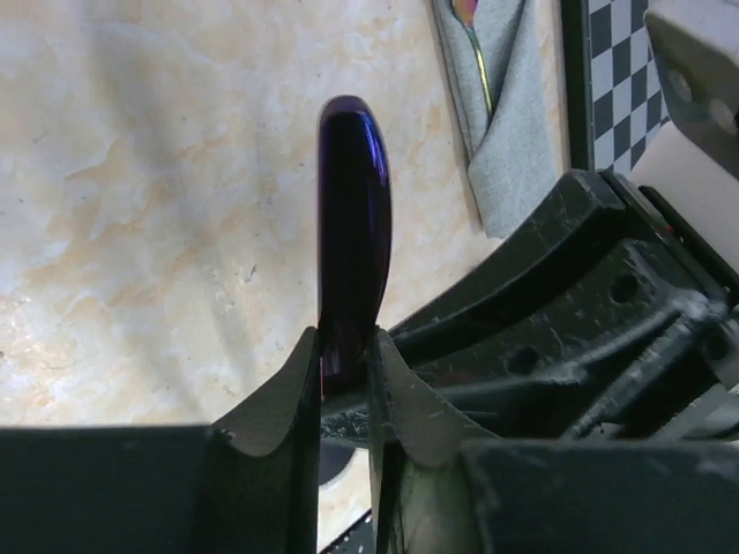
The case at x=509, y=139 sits 362 millimetres from the camera.
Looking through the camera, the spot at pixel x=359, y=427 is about 169 millimetres away.
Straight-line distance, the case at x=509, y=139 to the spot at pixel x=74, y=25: 277 millimetres.
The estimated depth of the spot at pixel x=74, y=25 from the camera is 191 millimetres.
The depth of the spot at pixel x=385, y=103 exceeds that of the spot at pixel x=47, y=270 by 104 millimetres.
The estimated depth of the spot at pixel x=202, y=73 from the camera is 229 millimetres.
